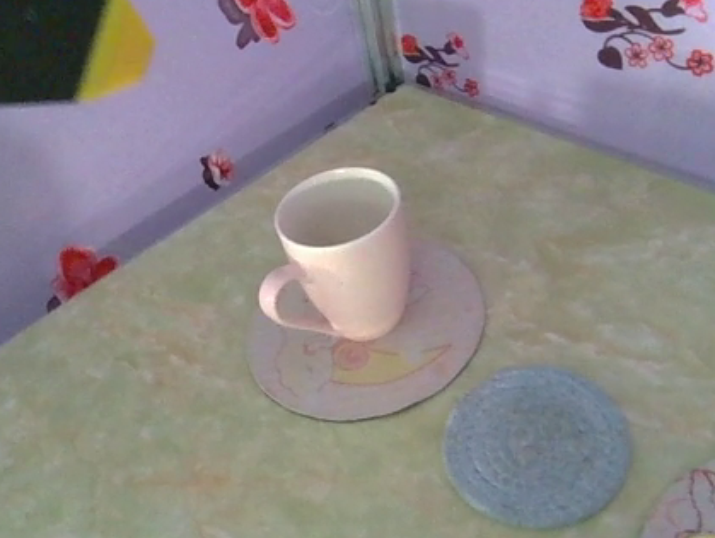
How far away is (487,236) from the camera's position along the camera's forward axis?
21.01 inches

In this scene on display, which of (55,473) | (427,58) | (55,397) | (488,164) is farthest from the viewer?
(427,58)

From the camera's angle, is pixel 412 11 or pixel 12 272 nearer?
pixel 12 272

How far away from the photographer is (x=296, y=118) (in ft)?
2.471

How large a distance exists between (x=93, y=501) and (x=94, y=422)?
6.6 cm

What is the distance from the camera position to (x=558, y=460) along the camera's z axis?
1.229ft

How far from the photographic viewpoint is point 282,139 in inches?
29.61

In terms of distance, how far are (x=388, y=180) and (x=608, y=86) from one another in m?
0.262

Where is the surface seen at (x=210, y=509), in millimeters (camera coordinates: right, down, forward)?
(-91, 150, 400)

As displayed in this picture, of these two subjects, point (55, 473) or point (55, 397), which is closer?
point (55, 473)

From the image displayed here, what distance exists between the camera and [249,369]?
479 millimetres

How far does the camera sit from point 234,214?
0.627m

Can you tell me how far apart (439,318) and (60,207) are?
0.378 m

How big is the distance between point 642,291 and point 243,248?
1.058 ft

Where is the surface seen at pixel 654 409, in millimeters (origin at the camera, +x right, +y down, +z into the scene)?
(175, 83, 393)

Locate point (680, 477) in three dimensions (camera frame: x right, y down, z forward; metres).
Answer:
(0.175, 0.113, 0.357)

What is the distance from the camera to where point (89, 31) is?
0.193 m

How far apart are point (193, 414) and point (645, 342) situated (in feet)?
1.006

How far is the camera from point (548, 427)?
0.392m

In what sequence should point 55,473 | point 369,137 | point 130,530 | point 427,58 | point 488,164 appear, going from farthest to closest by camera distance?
1. point 427,58
2. point 369,137
3. point 488,164
4. point 55,473
5. point 130,530

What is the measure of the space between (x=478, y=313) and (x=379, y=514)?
16.3cm

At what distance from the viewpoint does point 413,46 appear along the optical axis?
749 millimetres

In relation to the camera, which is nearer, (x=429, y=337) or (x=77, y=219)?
(x=429, y=337)
